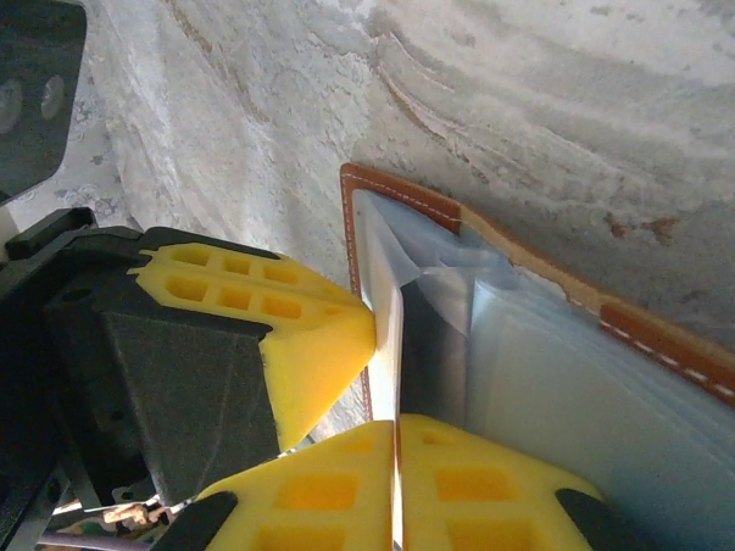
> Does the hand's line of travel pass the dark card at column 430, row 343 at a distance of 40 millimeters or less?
yes
